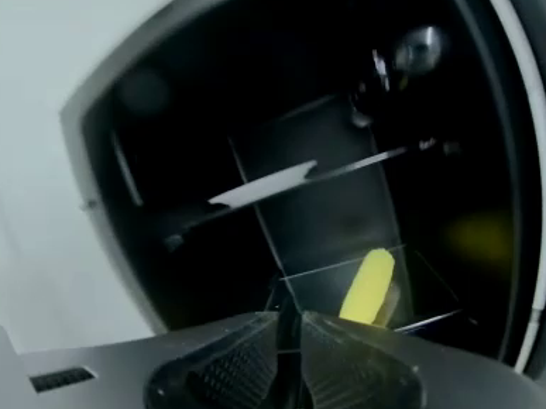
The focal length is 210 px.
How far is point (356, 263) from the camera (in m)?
0.46
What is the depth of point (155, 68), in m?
0.14
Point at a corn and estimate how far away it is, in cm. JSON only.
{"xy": [368, 287], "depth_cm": 27.8}
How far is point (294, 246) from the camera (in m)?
0.48
